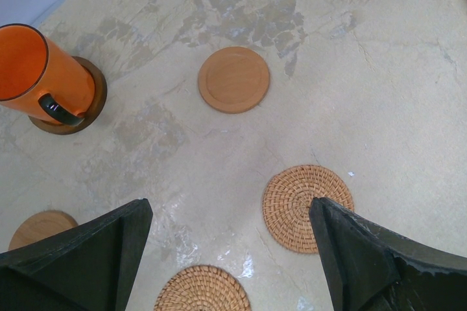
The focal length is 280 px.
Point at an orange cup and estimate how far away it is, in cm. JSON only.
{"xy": [59, 96], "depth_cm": 30.1}
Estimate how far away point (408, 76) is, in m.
0.333
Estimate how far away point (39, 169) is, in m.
0.356
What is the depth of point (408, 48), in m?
0.340
